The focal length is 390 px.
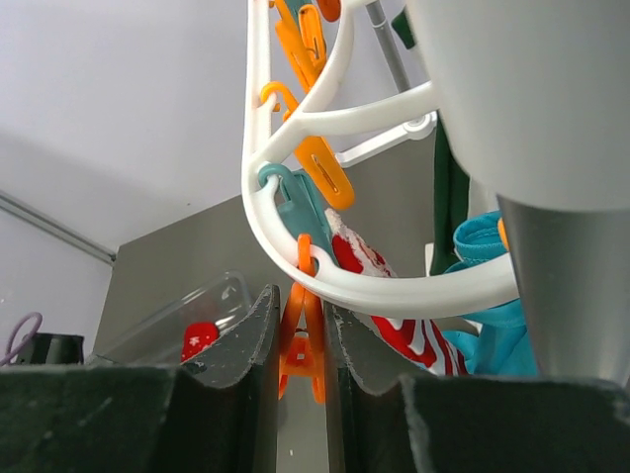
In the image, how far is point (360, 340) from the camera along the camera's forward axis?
0.092 metres

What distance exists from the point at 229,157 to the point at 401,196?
1.264ft

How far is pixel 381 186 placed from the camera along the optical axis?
0.771 meters

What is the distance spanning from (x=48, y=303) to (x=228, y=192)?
0.518 meters

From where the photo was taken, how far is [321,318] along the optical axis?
130 mm

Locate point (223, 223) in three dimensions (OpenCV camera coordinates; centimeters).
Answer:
(-22.4, -3.3, 94.4)

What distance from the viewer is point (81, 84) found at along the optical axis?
2.237 feet

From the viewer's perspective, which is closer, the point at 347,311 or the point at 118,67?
the point at 347,311

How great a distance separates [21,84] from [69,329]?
0.590 m

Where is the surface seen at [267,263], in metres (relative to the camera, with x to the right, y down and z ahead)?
(-0.099, 0.057, 0.810)

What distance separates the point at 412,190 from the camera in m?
0.731

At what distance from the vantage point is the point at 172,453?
0.033 metres

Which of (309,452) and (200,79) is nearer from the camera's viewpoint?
(309,452)

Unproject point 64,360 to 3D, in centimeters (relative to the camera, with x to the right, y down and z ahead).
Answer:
(-34.5, 17.1, 52.6)

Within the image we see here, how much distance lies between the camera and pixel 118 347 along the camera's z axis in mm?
783

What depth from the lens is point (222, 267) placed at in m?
0.867

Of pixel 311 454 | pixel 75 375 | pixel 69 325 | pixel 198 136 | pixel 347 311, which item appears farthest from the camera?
pixel 69 325

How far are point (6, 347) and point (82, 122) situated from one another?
1.618ft

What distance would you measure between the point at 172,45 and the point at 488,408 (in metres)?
0.738

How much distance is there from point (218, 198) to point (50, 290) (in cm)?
47.3

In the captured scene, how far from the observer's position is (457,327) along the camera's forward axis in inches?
22.01

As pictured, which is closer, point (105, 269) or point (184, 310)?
point (184, 310)

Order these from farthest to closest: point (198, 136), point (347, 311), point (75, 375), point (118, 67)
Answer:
point (198, 136)
point (118, 67)
point (347, 311)
point (75, 375)
